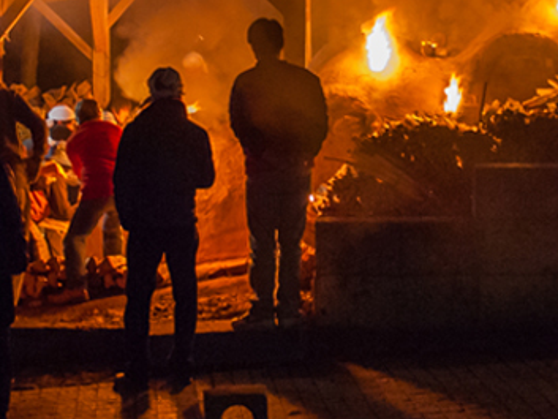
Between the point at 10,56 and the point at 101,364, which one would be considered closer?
the point at 101,364

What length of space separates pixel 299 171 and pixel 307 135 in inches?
9.4

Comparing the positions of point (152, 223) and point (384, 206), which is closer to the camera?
point (152, 223)

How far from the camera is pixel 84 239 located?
8.02 m

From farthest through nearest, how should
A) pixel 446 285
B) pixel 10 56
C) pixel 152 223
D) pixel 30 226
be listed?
1. pixel 10 56
2. pixel 30 226
3. pixel 446 285
4. pixel 152 223

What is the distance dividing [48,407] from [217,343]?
128 centimetres

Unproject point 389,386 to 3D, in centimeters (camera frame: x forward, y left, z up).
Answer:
(590, -63, -101)

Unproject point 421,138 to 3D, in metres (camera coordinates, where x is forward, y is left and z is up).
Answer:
(7.34, -1.02, 0.52)

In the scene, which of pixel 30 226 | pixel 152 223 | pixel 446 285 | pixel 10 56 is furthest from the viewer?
pixel 10 56

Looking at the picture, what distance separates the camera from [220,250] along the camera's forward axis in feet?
38.9

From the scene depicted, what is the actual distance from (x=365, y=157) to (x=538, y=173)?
1.23 meters

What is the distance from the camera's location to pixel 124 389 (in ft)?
19.4

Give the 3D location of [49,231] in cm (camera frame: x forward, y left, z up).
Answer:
(961, 222, -21)

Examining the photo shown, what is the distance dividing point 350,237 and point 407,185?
0.81m

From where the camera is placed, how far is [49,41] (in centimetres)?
1926

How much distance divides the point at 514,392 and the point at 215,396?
2217mm

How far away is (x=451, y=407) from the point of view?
18.0 feet

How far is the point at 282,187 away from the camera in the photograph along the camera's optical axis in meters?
6.37

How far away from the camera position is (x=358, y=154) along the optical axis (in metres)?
7.44

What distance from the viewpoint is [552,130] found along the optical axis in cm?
723

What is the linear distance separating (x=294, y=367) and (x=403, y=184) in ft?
5.51

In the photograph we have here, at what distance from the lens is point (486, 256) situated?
22.5 feet
